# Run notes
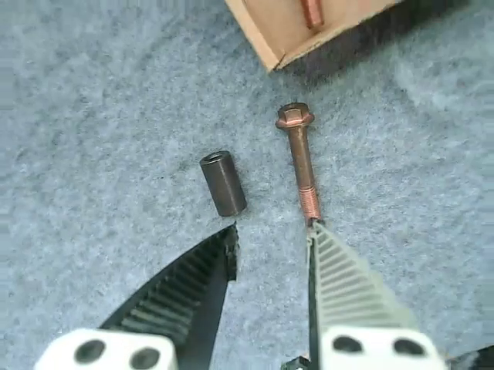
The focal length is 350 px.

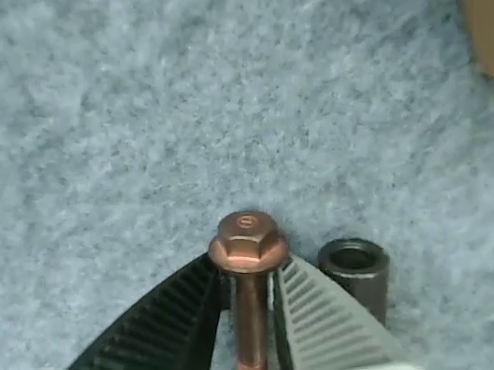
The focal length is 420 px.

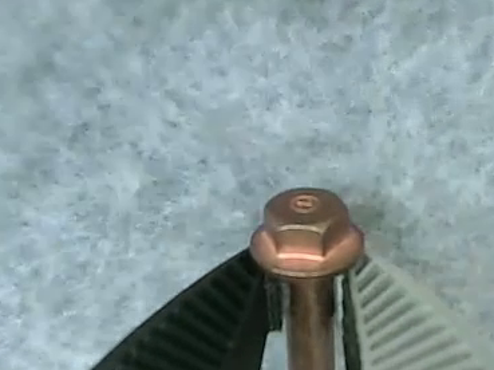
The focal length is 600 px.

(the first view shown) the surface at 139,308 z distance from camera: 9 cm
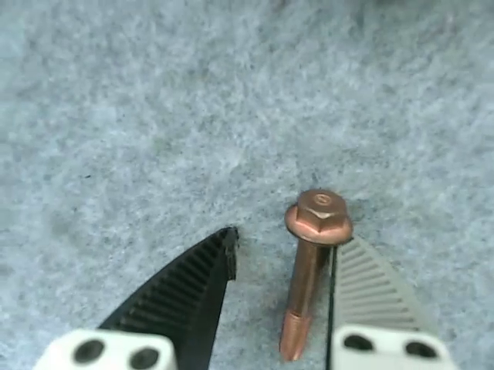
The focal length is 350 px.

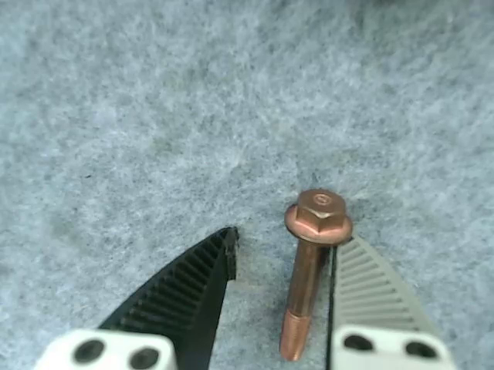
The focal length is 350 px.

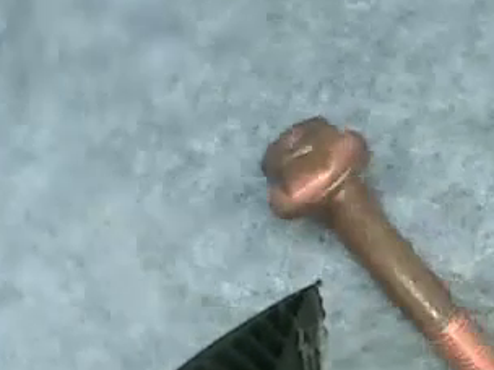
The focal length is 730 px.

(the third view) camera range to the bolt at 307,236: 11 cm
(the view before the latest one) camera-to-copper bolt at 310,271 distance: 12 cm
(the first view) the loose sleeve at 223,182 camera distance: 19 cm
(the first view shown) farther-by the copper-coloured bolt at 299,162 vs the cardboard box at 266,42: 4 cm
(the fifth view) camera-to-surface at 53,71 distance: 11 cm
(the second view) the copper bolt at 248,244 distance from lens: 11 cm
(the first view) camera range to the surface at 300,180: 19 cm
